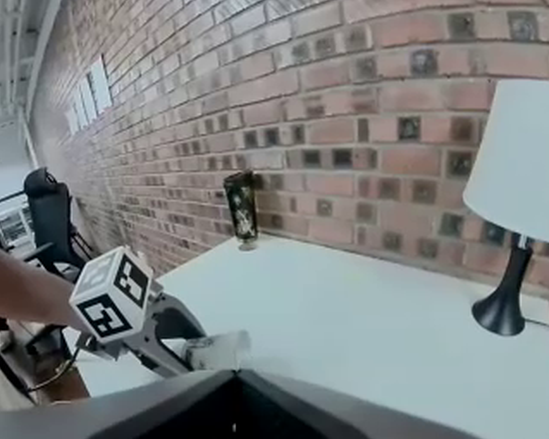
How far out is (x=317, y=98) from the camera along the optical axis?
1.838ft

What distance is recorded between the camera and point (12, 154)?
314.7 cm

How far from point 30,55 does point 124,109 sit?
112.26 inches

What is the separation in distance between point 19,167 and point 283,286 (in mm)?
5281

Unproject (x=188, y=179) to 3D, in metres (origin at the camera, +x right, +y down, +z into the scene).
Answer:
(-0.330, -0.157, 0.970)

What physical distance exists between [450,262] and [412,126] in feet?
0.928

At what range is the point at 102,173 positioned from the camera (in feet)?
5.346

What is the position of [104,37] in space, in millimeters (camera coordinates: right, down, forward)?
(-827, -953, 1021)

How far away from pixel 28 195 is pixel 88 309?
1.794 metres

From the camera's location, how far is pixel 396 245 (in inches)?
22.07

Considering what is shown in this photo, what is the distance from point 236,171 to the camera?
31.13 inches

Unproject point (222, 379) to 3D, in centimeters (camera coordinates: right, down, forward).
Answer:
(-1.9, 6.3, 9.1)

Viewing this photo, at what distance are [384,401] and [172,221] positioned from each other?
110.7cm

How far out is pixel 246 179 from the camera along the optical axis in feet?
2.300

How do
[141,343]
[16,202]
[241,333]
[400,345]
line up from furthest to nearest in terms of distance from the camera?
[16,202] > [400,345] > [241,333] > [141,343]

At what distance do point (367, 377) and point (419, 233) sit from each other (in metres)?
0.330

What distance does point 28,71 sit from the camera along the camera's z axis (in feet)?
8.188

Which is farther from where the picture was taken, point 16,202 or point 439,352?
point 16,202

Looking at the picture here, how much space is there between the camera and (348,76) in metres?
0.502

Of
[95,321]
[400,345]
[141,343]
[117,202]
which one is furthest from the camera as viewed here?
[117,202]

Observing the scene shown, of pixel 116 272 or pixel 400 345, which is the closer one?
pixel 116 272

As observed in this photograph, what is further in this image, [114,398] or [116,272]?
[116,272]

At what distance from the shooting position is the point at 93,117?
141.0 cm
